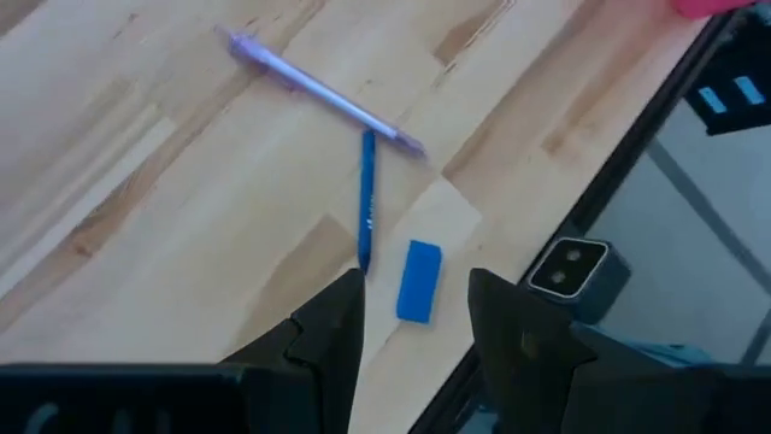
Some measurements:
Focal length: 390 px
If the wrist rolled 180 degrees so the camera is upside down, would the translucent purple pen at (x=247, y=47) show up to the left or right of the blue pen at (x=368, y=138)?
Right.

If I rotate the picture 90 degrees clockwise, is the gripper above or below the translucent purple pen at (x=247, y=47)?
Below.

